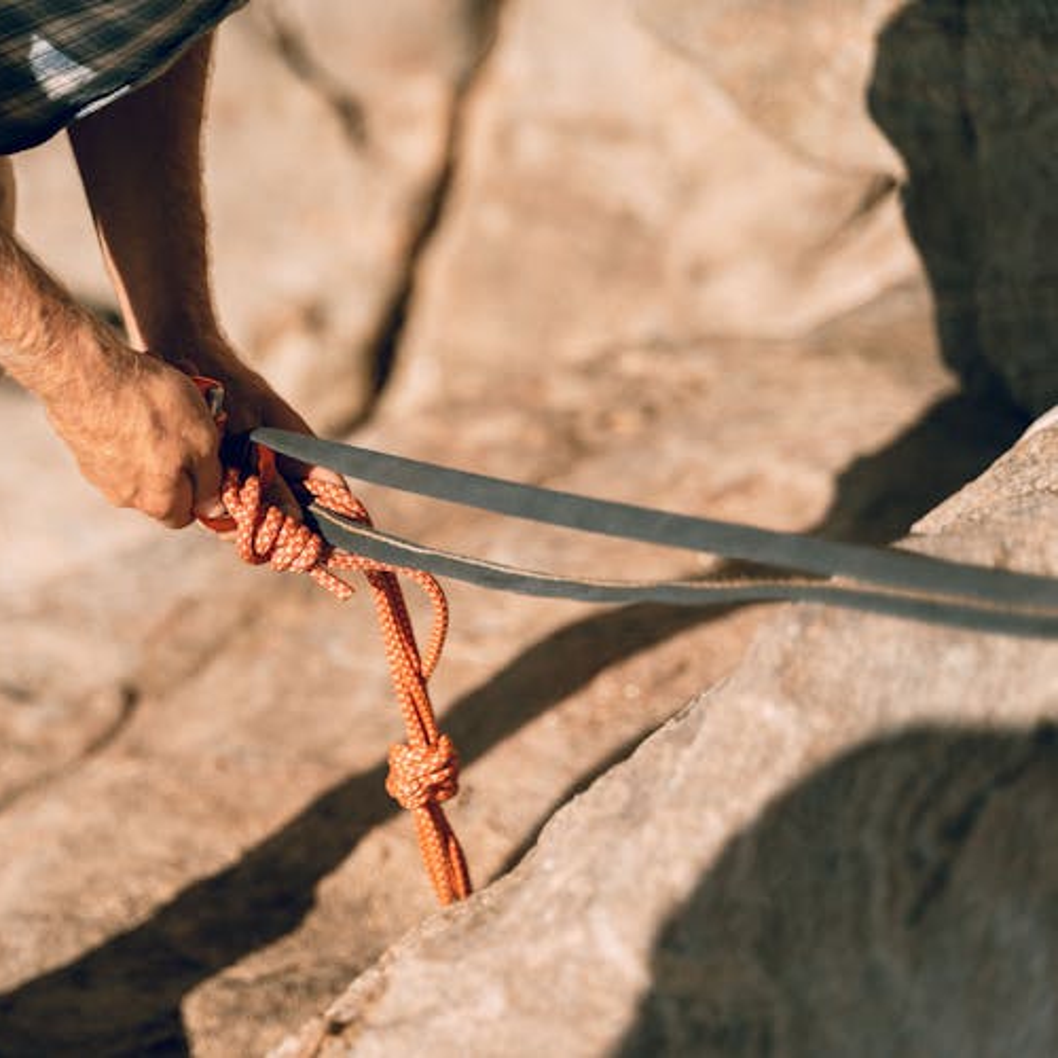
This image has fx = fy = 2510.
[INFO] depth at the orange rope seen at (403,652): 1.46m.
